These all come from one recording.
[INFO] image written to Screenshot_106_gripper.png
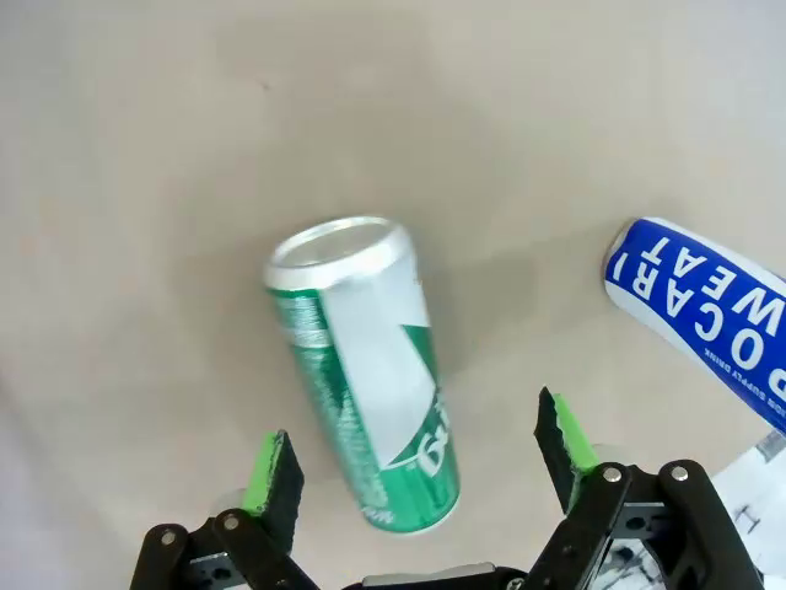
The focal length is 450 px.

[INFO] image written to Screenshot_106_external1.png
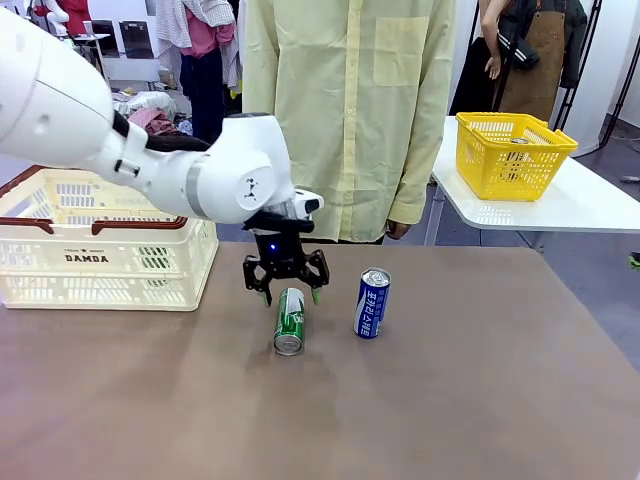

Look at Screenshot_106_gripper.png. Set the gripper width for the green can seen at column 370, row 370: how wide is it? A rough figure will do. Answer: Around 4 cm.
